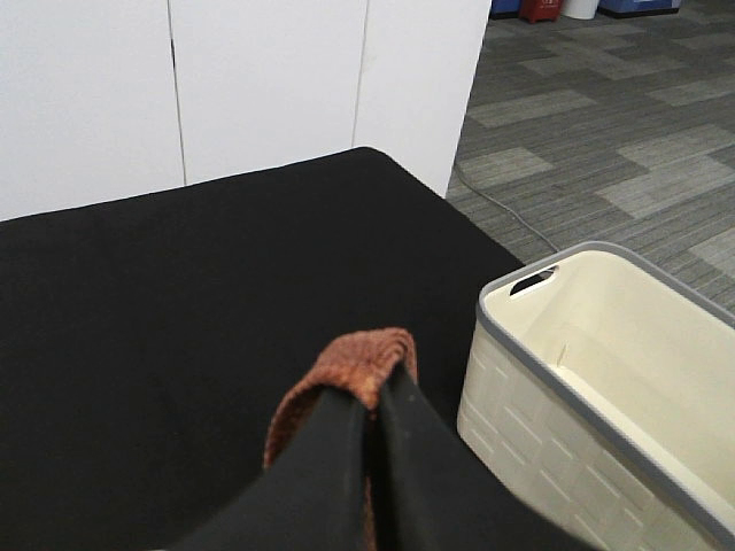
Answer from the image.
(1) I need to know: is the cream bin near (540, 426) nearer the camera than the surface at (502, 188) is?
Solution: yes
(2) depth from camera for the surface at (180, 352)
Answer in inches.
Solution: 29.9
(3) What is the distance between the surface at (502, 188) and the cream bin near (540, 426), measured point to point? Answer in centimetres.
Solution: 206.9
